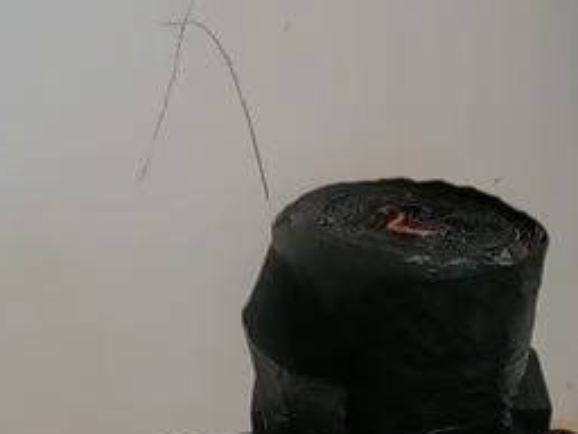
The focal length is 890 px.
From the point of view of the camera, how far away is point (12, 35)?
0.46 meters

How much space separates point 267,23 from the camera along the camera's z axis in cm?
59.1

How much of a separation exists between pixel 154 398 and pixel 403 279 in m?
0.36

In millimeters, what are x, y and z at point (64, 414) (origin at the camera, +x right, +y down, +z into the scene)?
(-111, 99, 451)

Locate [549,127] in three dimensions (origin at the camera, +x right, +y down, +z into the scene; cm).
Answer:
(26.7, -9.1, 89.5)

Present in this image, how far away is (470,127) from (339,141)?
18.9cm

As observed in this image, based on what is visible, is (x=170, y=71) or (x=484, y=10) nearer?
(x=170, y=71)

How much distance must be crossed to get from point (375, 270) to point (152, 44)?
39.5cm

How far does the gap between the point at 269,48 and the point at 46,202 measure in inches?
7.76

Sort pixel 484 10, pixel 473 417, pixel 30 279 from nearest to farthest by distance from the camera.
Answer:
pixel 473 417, pixel 30 279, pixel 484 10

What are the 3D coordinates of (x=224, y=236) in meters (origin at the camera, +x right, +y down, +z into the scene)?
(-0.037, 0.012, 0.544)

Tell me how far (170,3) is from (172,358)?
0.20 metres

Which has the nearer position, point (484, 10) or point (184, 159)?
point (184, 159)

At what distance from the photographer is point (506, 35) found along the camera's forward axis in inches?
33.16

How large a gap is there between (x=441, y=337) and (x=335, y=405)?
0.02 metres

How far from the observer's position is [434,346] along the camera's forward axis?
0.495ft

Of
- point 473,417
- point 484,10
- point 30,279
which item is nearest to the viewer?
point 473,417

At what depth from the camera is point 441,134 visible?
2.425ft

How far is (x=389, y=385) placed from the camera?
0.15m

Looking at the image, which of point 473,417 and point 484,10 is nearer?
point 473,417

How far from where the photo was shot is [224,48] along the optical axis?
0.56 meters

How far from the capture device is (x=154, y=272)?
0.50 metres

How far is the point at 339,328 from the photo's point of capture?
0.15m
